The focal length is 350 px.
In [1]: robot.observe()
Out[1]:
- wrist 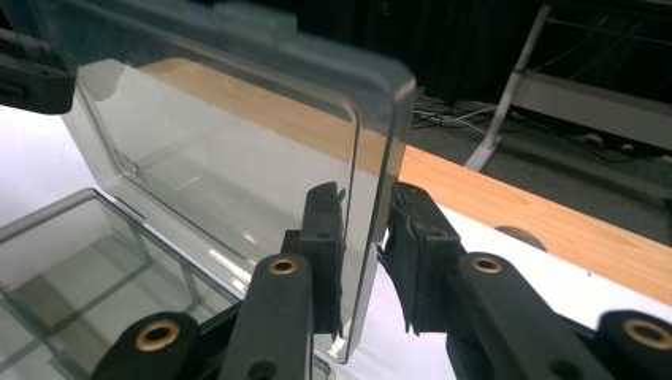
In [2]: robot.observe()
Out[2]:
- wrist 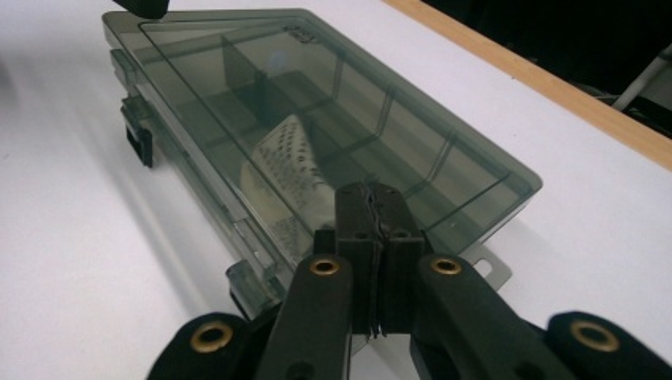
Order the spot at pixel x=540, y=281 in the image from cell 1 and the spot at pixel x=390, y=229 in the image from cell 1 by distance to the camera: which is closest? the spot at pixel x=390, y=229 in the image from cell 1
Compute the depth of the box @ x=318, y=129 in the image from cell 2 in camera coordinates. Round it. around 23 cm
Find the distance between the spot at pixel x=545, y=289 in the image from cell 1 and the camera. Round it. around 24 cm
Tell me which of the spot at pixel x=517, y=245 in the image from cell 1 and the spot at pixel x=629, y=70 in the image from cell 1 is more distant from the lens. the spot at pixel x=629, y=70 in the image from cell 1
